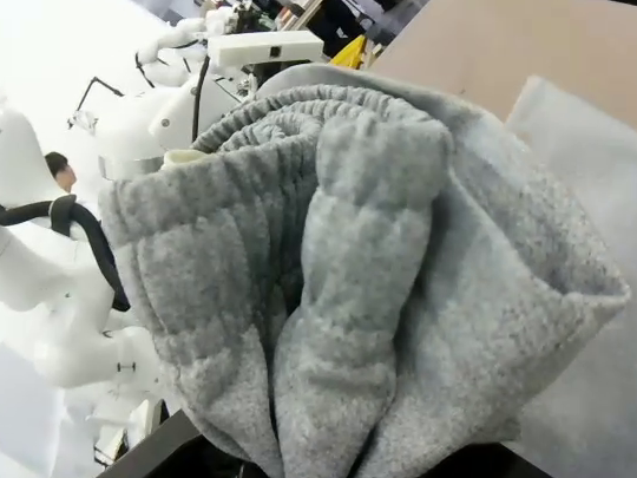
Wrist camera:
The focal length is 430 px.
Find the distance between the gathered waistband @ 348,275 and the camera. Report lengths in cm. Number only.
Answer:
7.1
Find the distance between pixel 582,184 and the camera. Report lengths in cm. Number only.
Answer:
24.9
Find the distance between pixel 130,8 and the camera. Report lengths in cm. Number only.
Answer:
317.2
